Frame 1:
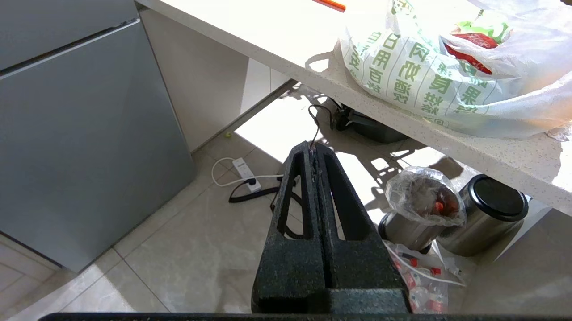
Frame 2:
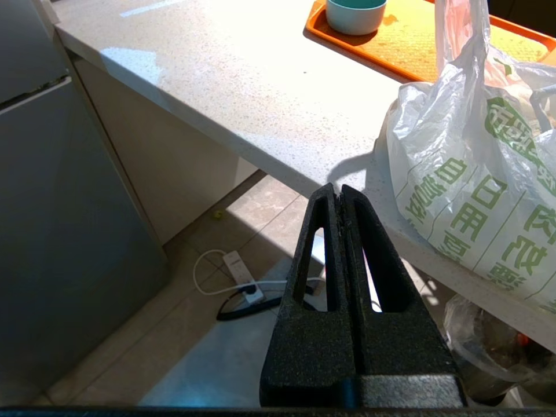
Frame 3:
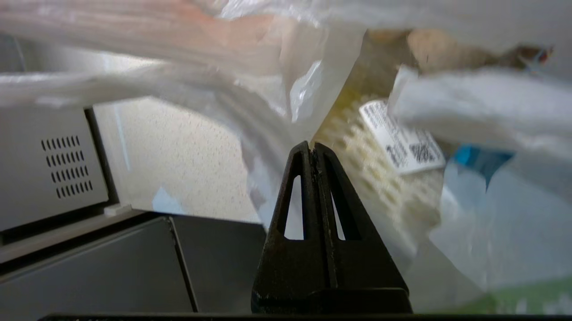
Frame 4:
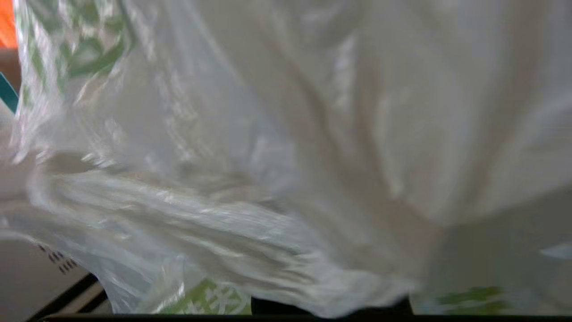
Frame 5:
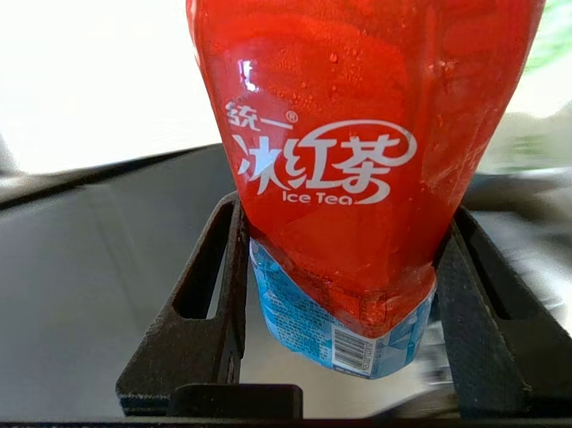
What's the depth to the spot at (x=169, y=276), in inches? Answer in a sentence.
The distance from the camera to the spot at (x=169, y=276) is 35.1 inches.
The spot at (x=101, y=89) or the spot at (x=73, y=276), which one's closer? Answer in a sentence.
In the comparison between the spot at (x=73, y=276) and the spot at (x=101, y=89), the closer to the camera is the spot at (x=101, y=89).
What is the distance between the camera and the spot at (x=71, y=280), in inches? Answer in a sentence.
The range from the camera to the spot at (x=71, y=280) is 28.6 inches.
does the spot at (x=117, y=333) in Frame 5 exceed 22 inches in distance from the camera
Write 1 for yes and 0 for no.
1
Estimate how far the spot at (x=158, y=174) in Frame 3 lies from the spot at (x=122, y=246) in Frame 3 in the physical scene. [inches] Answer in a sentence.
The distance of the spot at (x=122, y=246) in Frame 3 from the spot at (x=158, y=174) in Frame 3 is about 9.6 inches.
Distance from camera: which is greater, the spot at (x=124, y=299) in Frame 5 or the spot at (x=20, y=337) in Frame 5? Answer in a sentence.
Of the two, the spot at (x=124, y=299) in Frame 5 and the spot at (x=20, y=337) in Frame 5, the farther is the spot at (x=124, y=299) in Frame 5.
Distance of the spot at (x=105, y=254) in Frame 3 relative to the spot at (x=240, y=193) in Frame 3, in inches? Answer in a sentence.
In the real scene, the spot at (x=240, y=193) in Frame 3 and the spot at (x=105, y=254) in Frame 3 are separated by 17.9 inches, point to point.
